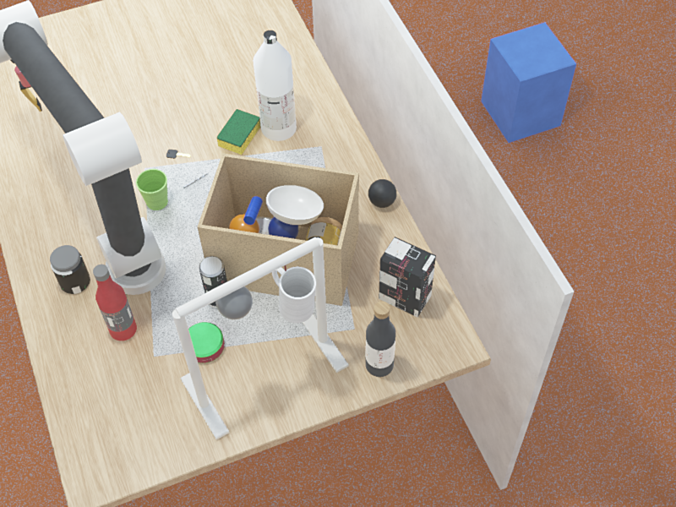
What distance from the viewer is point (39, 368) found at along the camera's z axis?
6.877ft

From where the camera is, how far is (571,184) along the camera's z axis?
3455mm

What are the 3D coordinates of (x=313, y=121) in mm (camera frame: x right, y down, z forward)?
(-62, -331, 2478)

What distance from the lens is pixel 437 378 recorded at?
6.792 ft

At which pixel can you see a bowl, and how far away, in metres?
[294, 204], 2.147 metres

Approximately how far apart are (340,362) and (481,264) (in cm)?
48.9

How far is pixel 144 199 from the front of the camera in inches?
90.78

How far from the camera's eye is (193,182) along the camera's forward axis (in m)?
2.369

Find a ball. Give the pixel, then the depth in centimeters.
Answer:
(382, 193), 227.0 centimeters

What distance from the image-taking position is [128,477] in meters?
1.958

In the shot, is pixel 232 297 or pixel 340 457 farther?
pixel 340 457

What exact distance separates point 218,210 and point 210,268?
0.146 meters

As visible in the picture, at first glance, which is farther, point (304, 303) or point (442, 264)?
point (442, 264)

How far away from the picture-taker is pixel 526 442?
9.570ft

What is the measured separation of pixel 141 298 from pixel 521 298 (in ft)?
2.761

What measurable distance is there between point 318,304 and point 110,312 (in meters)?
0.431

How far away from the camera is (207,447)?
199.0 centimetres

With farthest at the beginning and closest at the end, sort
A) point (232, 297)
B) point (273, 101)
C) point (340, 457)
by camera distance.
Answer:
point (340, 457) > point (273, 101) > point (232, 297)

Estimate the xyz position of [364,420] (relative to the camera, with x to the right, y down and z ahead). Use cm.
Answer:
(8.0, 50.0, 296.4)
